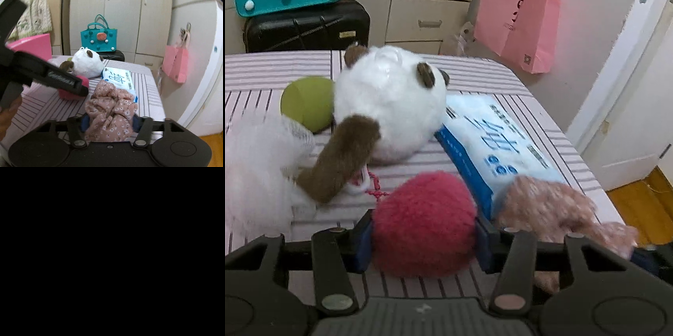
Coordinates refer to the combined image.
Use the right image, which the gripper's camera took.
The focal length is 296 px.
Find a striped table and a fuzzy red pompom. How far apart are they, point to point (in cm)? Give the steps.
Striped table: at (260, 77), depth ≈ 23.8 cm
Fuzzy red pompom: at (424, 221), depth ≈ 12.6 cm
Offset across the image ≈ 17.8 cm
Depth offset = 23.8 - 12.6 = 11.2 cm
Total distance = √(offset across the image² + depth offset²) = √(17.8² + 11.2²) = 21.0 cm
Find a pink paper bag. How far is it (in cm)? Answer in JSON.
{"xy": [517, 18], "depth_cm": 77.7}
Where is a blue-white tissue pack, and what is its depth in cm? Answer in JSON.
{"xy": [497, 145], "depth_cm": 20.7}
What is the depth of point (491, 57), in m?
0.980
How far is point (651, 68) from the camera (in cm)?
61.8
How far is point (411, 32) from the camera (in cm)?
106.9
